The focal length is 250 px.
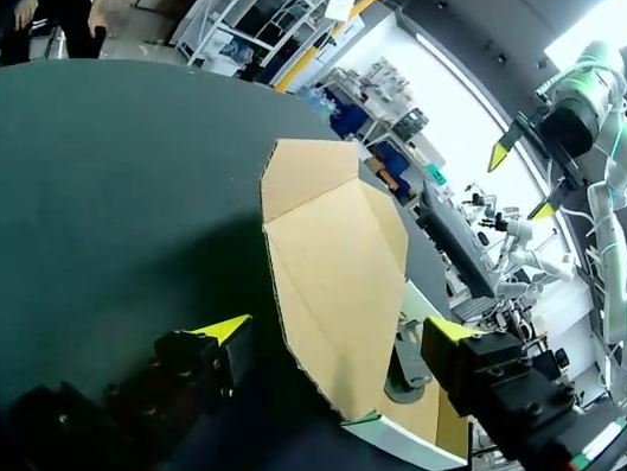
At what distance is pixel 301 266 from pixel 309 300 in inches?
0.70

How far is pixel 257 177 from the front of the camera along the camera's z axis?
28.8cm

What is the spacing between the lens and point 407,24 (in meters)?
3.288

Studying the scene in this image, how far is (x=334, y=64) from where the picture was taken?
3.745 m

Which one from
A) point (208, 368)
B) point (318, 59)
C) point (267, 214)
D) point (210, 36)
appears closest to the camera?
point (208, 368)

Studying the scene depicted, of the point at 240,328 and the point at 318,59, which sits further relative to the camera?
the point at 318,59

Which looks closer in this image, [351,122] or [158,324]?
[158,324]

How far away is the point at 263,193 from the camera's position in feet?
0.360

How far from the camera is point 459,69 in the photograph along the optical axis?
10.291 feet

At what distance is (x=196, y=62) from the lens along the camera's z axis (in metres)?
2.154

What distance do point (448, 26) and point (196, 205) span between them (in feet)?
16.897

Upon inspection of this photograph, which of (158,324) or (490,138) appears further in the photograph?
(490,138)

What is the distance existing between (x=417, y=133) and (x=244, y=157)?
4509 millimetres

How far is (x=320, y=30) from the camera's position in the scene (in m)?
2.825

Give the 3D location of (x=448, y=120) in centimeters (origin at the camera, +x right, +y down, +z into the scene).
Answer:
(242.7, -212.1, 374.8)

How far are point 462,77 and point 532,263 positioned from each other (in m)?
3.998

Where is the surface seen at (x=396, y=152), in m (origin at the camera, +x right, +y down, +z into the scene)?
(1.426, -1.454, 4.028)

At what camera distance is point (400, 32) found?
11.535 feet

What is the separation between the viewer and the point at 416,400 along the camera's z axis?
209 mm

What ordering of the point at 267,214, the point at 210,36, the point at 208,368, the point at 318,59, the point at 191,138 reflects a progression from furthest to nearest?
the point at 318,59, the point at 210,36, the point at 191,138, the point at 267,214, the point at 208,368

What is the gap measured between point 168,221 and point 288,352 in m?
0.132

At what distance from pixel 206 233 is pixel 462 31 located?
515.4cm

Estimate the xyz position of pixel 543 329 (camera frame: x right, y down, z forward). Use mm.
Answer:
(4963, 2151, 3453)
